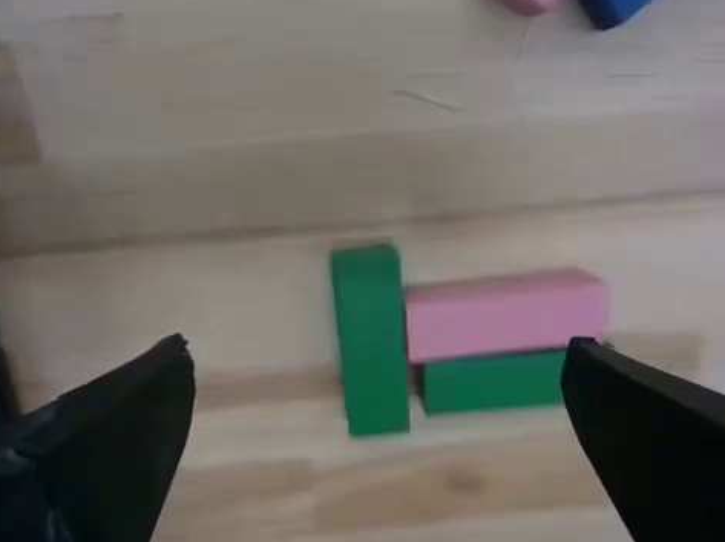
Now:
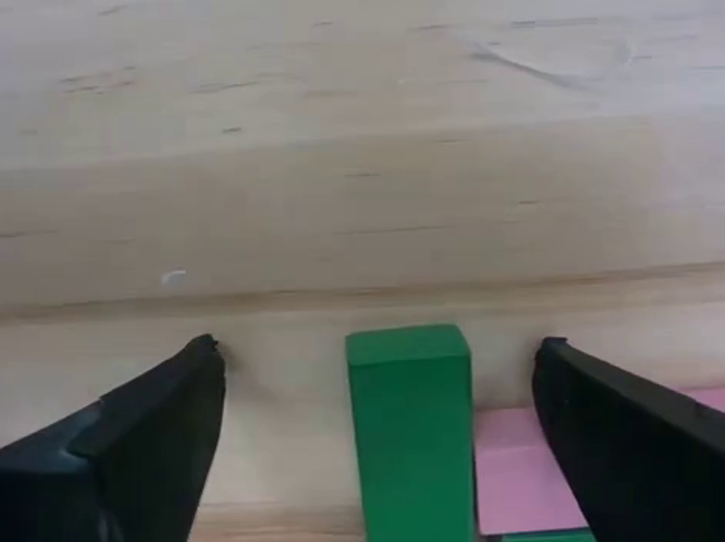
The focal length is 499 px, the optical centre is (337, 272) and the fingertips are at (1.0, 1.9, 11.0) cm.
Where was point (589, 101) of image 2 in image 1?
[459, 117]
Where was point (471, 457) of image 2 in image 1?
[402, 317]
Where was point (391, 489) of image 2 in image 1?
[358, 353]
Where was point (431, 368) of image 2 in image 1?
[378, 272]
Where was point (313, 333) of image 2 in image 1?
[309, 250]
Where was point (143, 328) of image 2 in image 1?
[208, 251]
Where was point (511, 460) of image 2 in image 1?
[428, 311]
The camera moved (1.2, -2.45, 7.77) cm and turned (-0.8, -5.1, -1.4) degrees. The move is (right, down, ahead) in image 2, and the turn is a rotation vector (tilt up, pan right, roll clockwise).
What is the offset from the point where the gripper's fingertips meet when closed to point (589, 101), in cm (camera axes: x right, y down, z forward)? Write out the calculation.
Match in image 1: (459, 117)
Lens distortion: small
Corrected for the turn = (459, 117) rotated by (0.8, 5.1, 1.4) degrees = (512, 109)
Parallax in x = 512 - 589 = -77 px
Pixels from centre = 512 - 337 = 175 px
Depth = (focal length · move right - pixels from centre · move ahead) / parallax = (499 · 1.2 - 175 · 7.77) / (-77) = (598.8 - 1359.75) / (-77) = -760.95 / (-77) = 9.9 cm
Right of the camera = (x - centre x) · depth / focal length = (589 - 337) · 9.9 / 499 = 5.0 cm
Down from the camera = (y - centre y) · depth / focal length = (101 - 272) · 9.9 / 499 = -3.4 cm
From the fingertips = (right, down, depth) - fingertips = (5.0, -3.4, 9.9) - (1.0, 1.9, 11.0) = (4.0, -5.3, -1.1) cm
Between the fingers? no
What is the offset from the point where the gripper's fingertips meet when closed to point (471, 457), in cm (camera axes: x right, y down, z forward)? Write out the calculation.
Match in image 1: (402, 317)
Lens distortion: small
Corrected for the turn = (402, 317) rotated by (0.8, 5.1, 1.4) degrees = (447, 313)
Parallax in y = 313 - 457 = -144 px
Pixels from centre = 313 - 272 = 41 px
Depth = (focal length · move down - pixels from centre · move ahead) / parallax = (499 · (-2.45) - 41 · 7.77) / (-144) = (-1222.55 - 318.57) / (-144) = -1541.12 / (-144) = 10.7 cm
Right of the camera = (x - centre x) · depth / focal length = (471 - 337) · 10.7 / 499 = 2.9 cm
Down from the camera = (y - centre y) · depth / focal length = (457 - 272) · 10.7 / 499 = 4.0 cm
From the fingertips = (right, down, depth) - fingertips = (2.9, 4.0, 10.7) - (1.0, 1.9, 11.0) = (1.9, 2.1, -0.3) cm
Between the fingers? no
